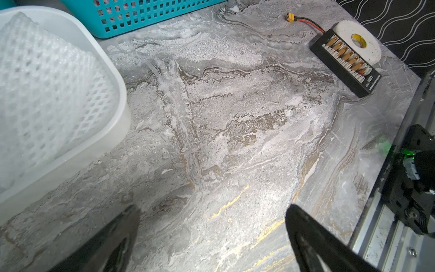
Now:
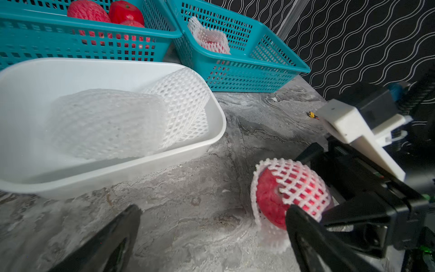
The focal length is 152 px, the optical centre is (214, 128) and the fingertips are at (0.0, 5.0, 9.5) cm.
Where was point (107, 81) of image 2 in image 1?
out of view
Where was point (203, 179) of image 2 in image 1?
[133, 167]
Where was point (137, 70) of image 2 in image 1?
out of view
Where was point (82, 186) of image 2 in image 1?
out of view
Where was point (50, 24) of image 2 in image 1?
out of view
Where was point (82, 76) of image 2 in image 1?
out of view
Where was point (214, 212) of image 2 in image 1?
[153, 201]
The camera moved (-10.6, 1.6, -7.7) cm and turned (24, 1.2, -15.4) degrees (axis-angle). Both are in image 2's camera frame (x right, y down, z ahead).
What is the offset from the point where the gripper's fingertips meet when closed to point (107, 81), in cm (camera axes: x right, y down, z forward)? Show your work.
Match in image 1: out of view, so can't triangulate
Estimated depth ≈ 23.3 cm
Right of the camera ≈ -16.4 cm
Down from the camera ≈ -6.8 cm
Offset = (right, down, depth) - fingertips = (-16.4, -6.8, 23.3) - (0.0, 5.0, 9.5) = (-16.4, -11.8, 13.8) cm
If I closed now, would that point be between the fingertips? no
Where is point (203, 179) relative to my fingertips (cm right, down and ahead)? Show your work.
Match in image 1: (133, 167)
Lens distortion: small
Corrected for the turn = (133, 167) rotated by (-24, -1.2, 15.4) degrees = (94, 217)
Parallax in x = 94 - 203 = -109 px
Pixels from centre = 94 - 214 = -120 px
Depth = (focal length * move right - pixels from centre * move ahead) / parallax = (152 * (-10.6) - (-120) * (-7.7)) / (-109) = (-1611.2 - 924) / (-109) = -2535.2 / (-109) = 23.3 cm
Right of the camera ≈ -1.7 cm
Down from the camera ≈ 7.2 cm
Offset = (right, down, depth) - fingertips = (-1.7, 7.2, 23.3) - (0.0, 5.0, 9.5) = (-1.7, 2.2, 13.8) cm
If I closed now, would that point be between the fingertips? no
